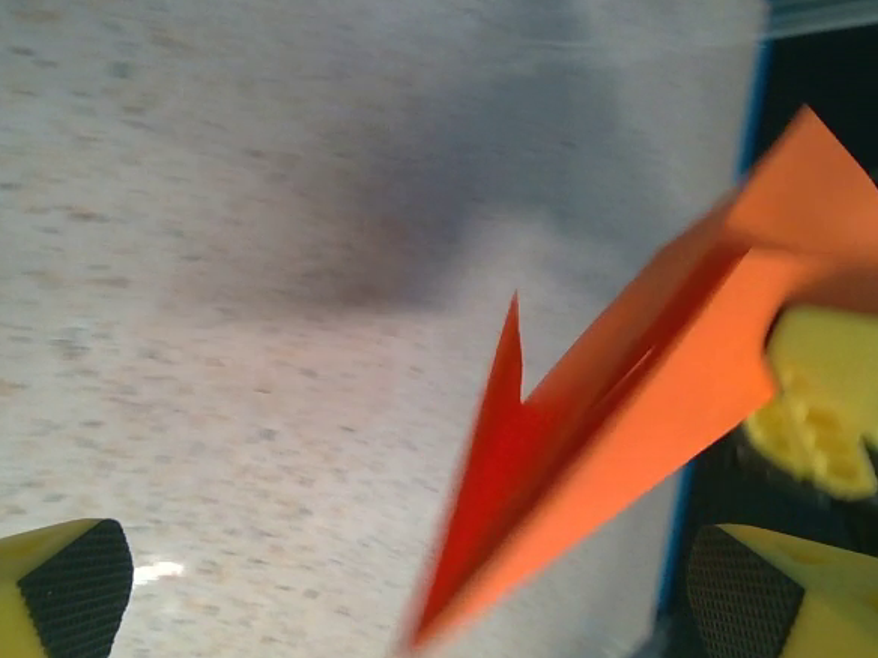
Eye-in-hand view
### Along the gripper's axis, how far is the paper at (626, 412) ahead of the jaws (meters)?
0.051

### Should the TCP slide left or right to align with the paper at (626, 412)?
right

